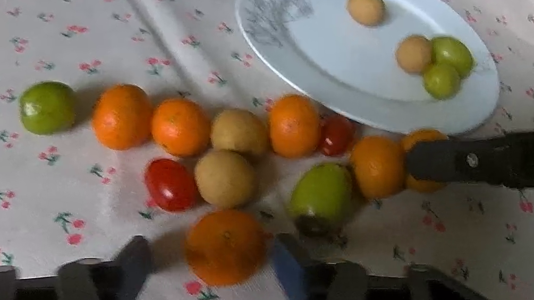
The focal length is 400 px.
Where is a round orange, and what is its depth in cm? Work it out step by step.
Pixel: (224, 247)
Endpoints: (185, 254), (265, 241)
Apparent span = √((265 − 185)² + (254 − 241)²) = 81 px
Real span ≈ 3.2 cm
Distance from the camera = focal length × real span / apparent span = 400 × 3.2 / 81 = 15.8 cm
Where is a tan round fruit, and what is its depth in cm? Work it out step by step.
Pixel: (227, 182)
Endpoints: (195, 179), (256, 179)
Apparent span = 256 − 195 = 61 px
Real span ≈ 2.7 cm
Distance from the camera = focal length × real span / apparent span = 400 × 2.7 / 61 = 17.7 cm
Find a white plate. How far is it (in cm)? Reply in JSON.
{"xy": [295, 19], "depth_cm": 26.9}
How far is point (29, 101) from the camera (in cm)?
18.5
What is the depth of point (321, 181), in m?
0.17
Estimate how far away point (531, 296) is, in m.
0.15
